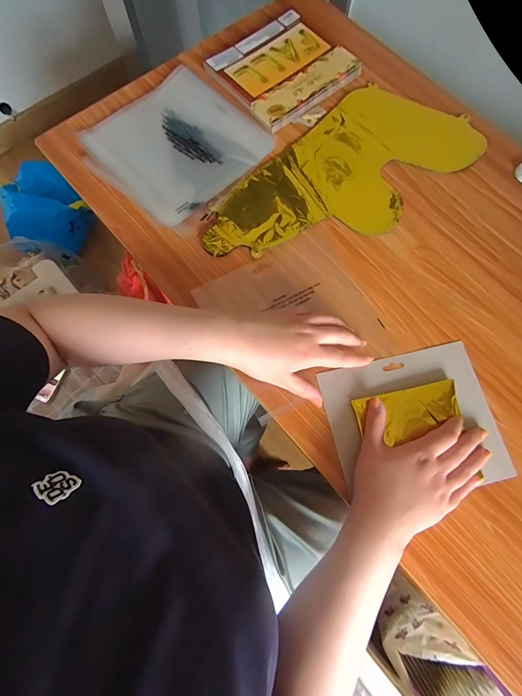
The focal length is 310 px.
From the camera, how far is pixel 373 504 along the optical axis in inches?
12.11

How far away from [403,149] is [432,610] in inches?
42.45

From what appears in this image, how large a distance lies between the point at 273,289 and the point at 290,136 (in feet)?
0.827

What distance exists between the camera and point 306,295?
410 mm

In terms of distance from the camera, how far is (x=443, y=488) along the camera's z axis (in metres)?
0.320

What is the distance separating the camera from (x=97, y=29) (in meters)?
1.137

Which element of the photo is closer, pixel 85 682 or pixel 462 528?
pixel 85 682

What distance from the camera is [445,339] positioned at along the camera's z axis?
400 millimetres

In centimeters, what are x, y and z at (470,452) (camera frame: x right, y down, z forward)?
(23.1, 11.6, 34.7)

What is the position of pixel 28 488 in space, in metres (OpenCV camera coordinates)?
(-0.146, 0.089, 0.197)

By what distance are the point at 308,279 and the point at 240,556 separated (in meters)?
0.319

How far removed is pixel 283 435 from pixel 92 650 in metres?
0.939

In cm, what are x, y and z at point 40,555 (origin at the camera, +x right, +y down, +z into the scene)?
(-12.7, 11.9, 18.0)

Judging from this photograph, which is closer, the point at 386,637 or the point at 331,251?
the point at 331,251

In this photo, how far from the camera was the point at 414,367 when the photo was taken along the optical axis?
1.268 feet

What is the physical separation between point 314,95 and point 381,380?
0.443m

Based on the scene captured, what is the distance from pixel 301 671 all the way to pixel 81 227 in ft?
4.416

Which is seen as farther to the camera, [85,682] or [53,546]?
[53,546]

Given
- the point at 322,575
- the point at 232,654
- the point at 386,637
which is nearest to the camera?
the point at 232,654

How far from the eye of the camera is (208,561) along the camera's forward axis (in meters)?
0.248

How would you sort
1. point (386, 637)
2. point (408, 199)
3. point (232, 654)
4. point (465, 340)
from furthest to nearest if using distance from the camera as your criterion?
point (386, 637) → point (408, 199) → point (465, 340) → point (232, 654)

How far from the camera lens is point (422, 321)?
1.339ft

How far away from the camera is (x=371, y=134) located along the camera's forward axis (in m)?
0.472
